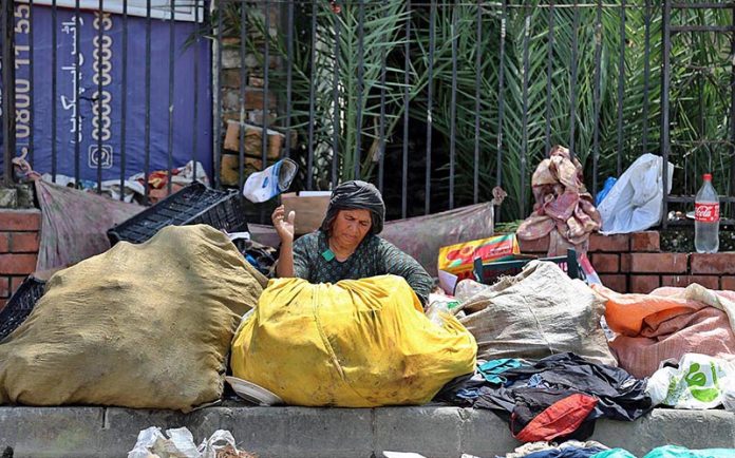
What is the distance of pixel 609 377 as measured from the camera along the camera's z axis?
19.1 ft

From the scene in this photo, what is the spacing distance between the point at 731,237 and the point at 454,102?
1.84 m

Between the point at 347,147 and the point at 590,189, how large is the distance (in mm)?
1504

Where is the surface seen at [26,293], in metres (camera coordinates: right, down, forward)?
(-1.76, 0.33, 6.44)

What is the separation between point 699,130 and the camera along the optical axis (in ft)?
25.3

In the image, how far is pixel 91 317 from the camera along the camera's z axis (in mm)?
5582

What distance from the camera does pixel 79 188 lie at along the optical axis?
24.0 feet

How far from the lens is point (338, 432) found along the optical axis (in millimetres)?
5559

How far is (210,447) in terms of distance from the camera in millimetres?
5094

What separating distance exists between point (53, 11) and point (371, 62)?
1.89 metres

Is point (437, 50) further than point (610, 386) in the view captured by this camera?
Yes

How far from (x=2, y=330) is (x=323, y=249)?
5.52ft

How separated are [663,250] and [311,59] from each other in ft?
7.80

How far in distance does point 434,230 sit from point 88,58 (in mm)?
2660

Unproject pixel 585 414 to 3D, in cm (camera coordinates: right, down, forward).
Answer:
(95, 81, 546)

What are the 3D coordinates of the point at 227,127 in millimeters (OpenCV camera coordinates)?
(-866, -630, 7730)

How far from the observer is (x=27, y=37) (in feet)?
26.5

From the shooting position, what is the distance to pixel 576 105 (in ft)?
24.8

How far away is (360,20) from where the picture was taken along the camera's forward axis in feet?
24.0

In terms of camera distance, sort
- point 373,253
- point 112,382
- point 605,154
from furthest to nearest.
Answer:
point 605,154
point 373,253
point 112,382

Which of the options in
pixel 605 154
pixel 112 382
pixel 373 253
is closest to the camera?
pixel 112 382

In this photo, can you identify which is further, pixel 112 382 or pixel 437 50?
pixel 437 50

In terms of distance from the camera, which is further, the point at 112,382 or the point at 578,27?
the point at 578,27
